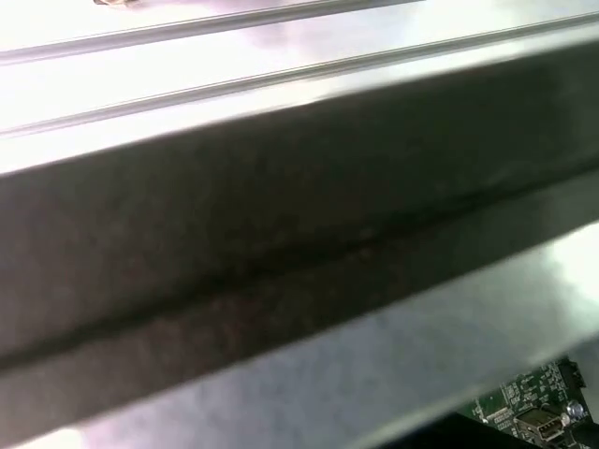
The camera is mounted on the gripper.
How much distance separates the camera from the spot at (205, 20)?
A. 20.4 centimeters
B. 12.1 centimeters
A
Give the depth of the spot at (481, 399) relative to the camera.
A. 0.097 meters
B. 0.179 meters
B
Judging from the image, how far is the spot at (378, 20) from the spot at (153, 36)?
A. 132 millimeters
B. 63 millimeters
A
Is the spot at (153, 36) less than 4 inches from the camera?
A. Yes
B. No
B
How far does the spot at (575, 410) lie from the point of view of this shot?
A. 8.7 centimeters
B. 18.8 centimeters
B
